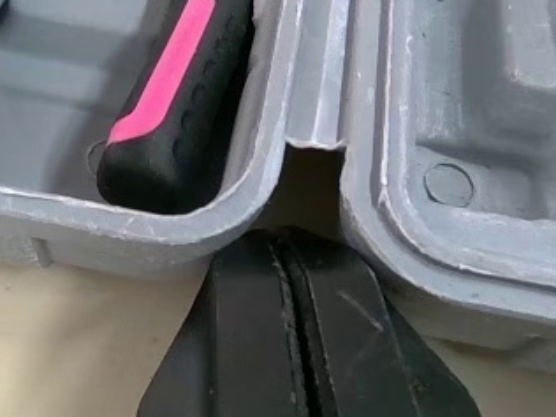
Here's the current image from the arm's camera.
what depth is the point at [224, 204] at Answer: Approx. 8.0 cm
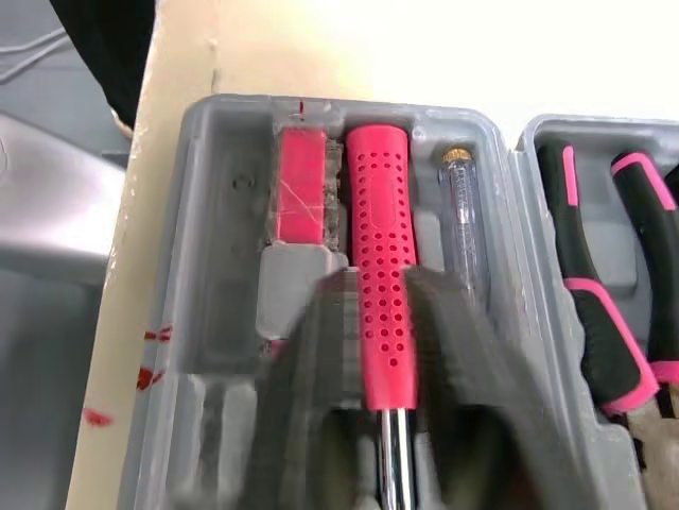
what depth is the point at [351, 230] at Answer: Approx. 14.1 cm
